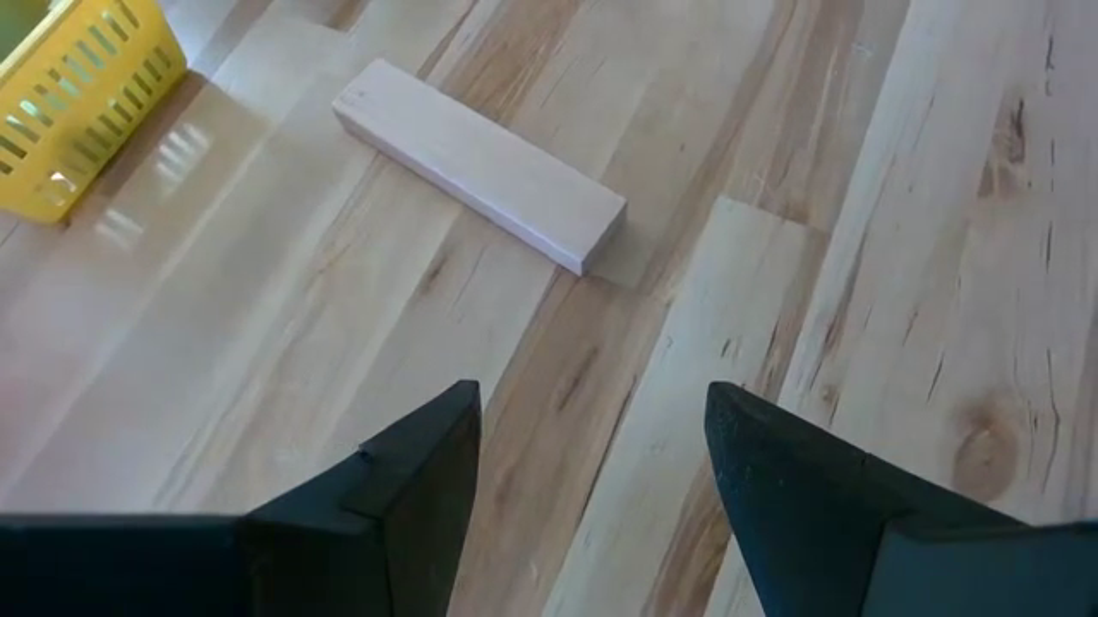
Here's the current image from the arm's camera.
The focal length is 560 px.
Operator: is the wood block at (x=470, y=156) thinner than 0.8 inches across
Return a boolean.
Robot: false
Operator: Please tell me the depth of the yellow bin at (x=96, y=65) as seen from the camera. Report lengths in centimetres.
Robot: The yellow bin at (x=96, y=65) sits about 20.4 centimetres away.
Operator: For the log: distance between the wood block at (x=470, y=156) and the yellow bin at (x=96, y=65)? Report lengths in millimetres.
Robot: About 142 millimetres apart.
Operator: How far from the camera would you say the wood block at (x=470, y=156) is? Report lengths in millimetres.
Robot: Maybe 209 millimetres.
